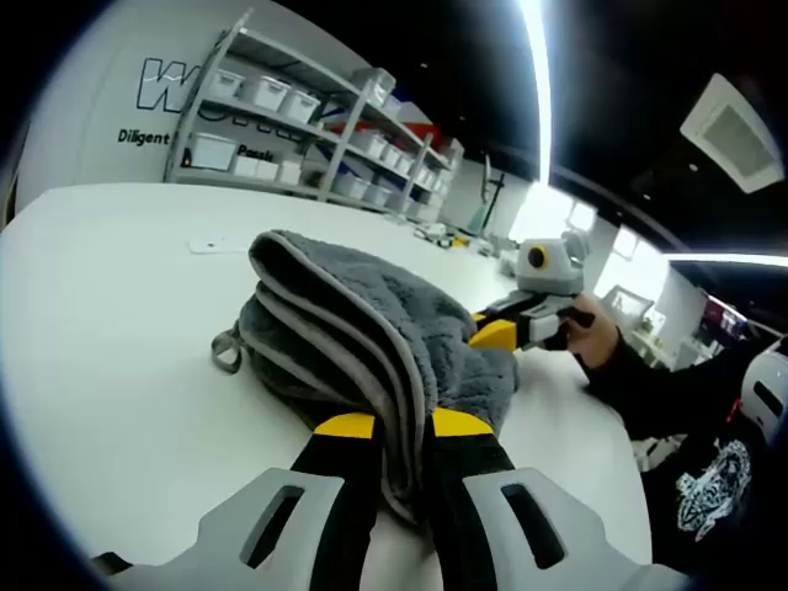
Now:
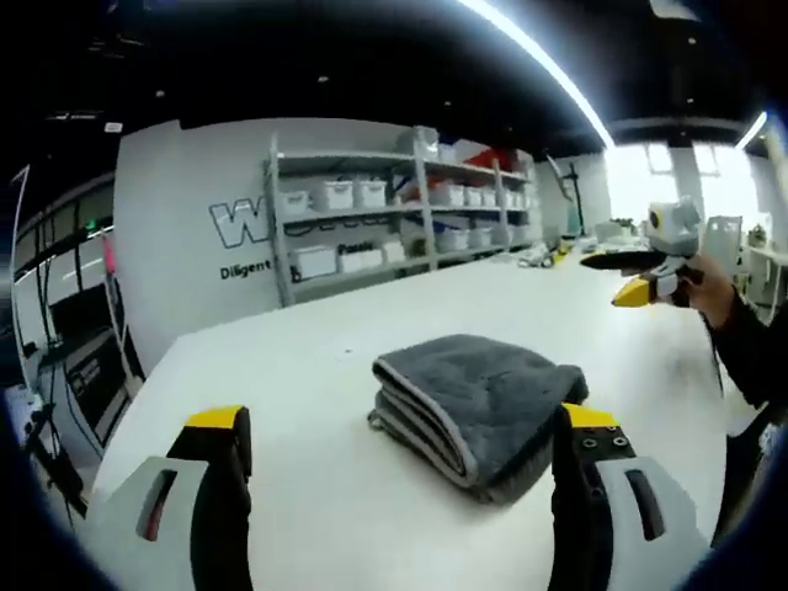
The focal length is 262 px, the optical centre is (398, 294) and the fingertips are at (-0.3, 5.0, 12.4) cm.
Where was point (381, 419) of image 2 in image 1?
[242, 348]
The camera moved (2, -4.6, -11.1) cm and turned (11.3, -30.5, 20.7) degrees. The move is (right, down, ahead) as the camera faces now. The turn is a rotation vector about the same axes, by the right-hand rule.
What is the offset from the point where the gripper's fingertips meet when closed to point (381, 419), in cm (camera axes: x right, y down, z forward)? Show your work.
In image 1: (242, 348)
Lens distortion: too large to triangulate
Depth by eye ≈ 26.1 cm
Right of the camera ≈ -1.9 cm
Down from the camera ≈ 13.5 cm
From the fingertips = (right, down, depth) - fingertips = (-1.9, 13.5, 26.1) - (-0.3, 5.0, 12.4) = (-1.6, 8.5, 13.7) cm
Between the fingers? no
